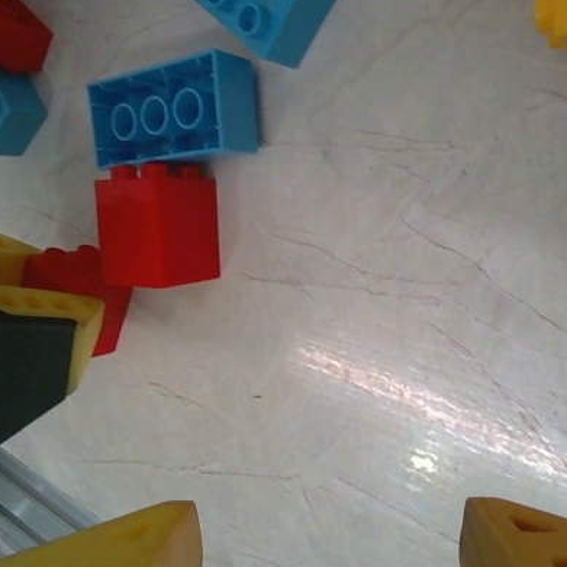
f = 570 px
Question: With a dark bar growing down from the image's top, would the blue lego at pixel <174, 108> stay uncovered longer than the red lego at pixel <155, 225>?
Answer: no

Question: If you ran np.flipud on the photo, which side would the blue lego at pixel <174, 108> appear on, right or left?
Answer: left

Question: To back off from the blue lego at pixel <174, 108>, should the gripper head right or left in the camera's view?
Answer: right

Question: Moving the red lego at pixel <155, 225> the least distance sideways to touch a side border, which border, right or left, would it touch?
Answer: left

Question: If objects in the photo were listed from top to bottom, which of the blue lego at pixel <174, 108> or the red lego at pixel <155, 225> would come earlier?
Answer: the blue lego

